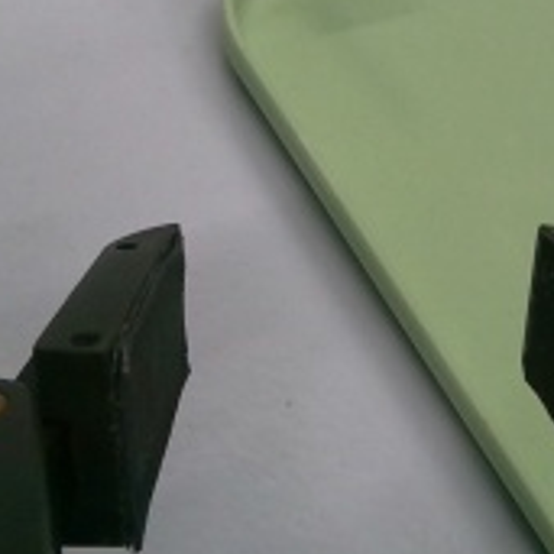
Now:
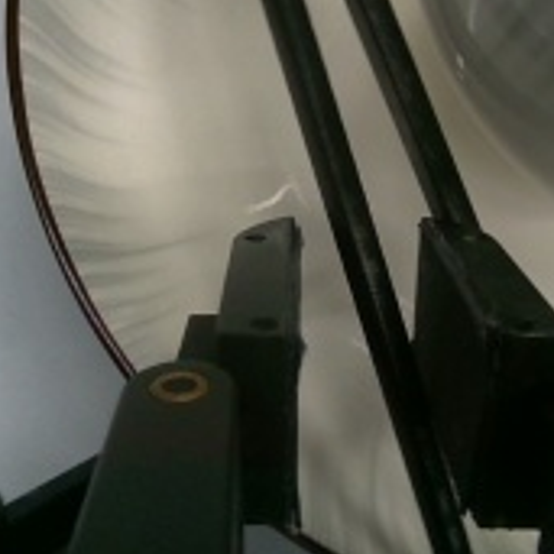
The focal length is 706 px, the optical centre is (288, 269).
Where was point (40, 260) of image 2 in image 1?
out of view
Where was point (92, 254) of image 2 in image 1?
out of view
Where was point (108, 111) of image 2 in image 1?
out of view
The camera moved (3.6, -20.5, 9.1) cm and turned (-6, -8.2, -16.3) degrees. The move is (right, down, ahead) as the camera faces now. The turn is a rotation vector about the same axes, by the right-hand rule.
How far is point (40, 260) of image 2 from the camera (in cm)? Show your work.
Match in image 1: out of view, so can't triangulate
Depth by eye ≈ 12.2 cm
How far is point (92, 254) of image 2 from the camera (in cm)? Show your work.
Match in image 1: out of view, so can't triangulate
Depth by eye ≈ 9.8 cm
